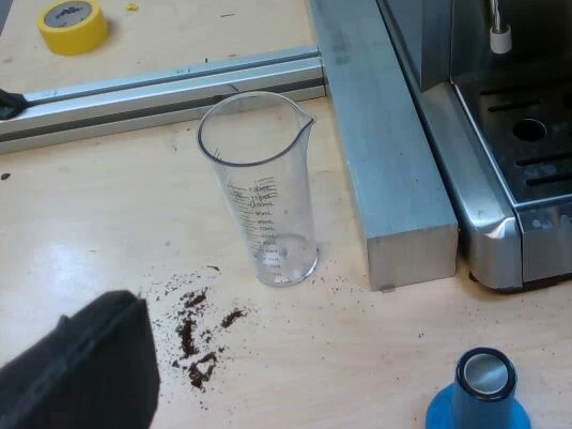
Prompt: I need the width of the yellow tape roll at (73, 26).
Response: ~2.2in.

Prompt: In this picture, how far from the camera is the aluminium rail at (374, 119)?
Response: ~16.3in.

Prompt: In this image, which is closer: the yellow tape roll at (73, 26) or the espresso machine at (503, 226)?
Response: The espresso machine.

